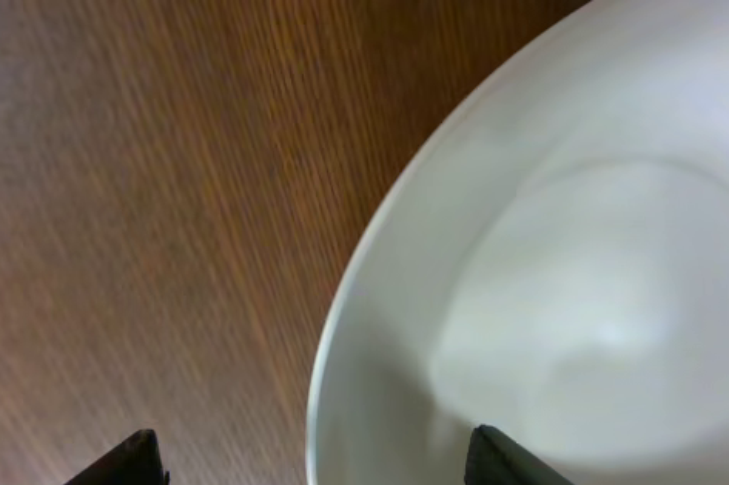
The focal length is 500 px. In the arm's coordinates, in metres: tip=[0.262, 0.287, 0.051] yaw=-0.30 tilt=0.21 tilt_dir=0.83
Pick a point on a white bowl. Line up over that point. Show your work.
White bowl: at (574, 301)
Spot straight below the gripper: (299, 333)
Offset right in the picture ~ 0.087 m
Offset up in the picture ~ 0.011 m
Picture right, in the arm's axes = (cos(yaw), sin(yaw)) = (cos(-0.30), sin(-0.30)) = (0.955, -0.296)
Picture up, in the arm's axes = (-sin(yaw), cos(yaw)) = (0.296, 0.955)
Move = offset right * picture right + offset up * picture up = 0.087 * (0.955, -0.296) + 0.011 * (0.296, 0.955) = (0.086, -0.015) m
Target = tip + move = (0.262, 0.287) + (0.086, -0.015) = (0.348, 0.272) m
Distance to move = sqrt(0.086**2 + (-0.015)**2) = 0.087 m
Lined up before moving (within 0.02 m)? 0.087 >= 0.02, so no
